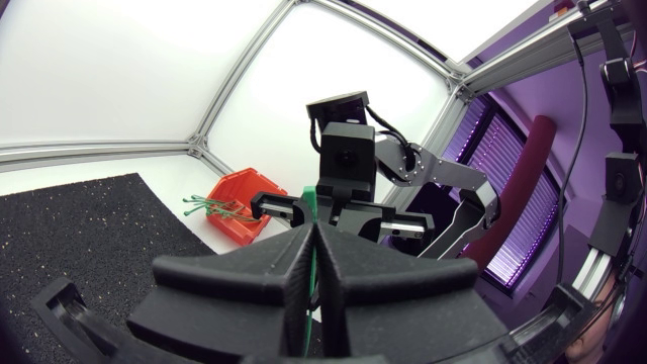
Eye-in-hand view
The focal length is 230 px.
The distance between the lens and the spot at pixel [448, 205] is 1.62 m.
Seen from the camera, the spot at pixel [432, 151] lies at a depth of 0.69 m.
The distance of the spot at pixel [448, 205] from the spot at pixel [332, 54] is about 1.53 m.
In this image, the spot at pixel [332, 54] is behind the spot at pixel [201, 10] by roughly 0.28 m.
